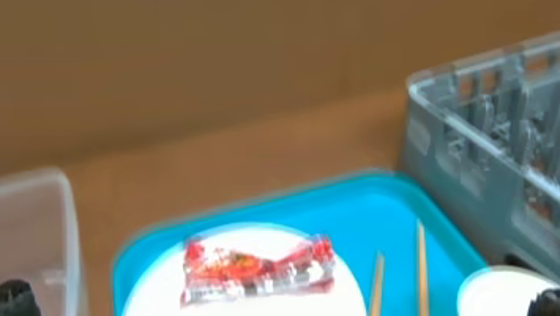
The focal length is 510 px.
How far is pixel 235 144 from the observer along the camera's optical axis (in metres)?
0.629

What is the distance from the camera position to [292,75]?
0.657m

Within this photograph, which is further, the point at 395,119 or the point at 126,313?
the point at 395,119

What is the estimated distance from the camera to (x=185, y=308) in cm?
43.0

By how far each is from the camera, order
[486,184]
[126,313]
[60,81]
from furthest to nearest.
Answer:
[60,81], [486,184], [126,313]

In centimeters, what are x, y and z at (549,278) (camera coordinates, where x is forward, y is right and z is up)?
(40.0, 21.0, -9.4)

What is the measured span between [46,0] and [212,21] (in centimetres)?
17.4

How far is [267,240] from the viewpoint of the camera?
46.2 centimetres

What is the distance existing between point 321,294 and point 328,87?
0.338 m

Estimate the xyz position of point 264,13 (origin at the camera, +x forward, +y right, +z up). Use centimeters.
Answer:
(59.8, -1.8, 17.1)

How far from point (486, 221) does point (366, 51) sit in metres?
0.306

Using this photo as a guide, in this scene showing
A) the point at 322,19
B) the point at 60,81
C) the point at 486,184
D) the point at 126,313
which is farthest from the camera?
the point at 322,19

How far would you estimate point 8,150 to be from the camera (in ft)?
1.965

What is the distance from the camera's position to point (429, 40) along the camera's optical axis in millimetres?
695

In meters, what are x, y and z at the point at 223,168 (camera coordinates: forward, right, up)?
(0.592, -0.065, -0.011)

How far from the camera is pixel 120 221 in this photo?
1.738 feet

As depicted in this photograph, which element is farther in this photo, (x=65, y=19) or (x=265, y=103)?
(x=265, y=103)

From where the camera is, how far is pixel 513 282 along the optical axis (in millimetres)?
331

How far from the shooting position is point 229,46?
0.608m

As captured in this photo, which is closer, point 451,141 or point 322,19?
point 451,141

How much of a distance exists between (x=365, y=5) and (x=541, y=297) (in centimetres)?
58.4

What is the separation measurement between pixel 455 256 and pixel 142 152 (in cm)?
37.5

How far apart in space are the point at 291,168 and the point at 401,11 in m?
0.259
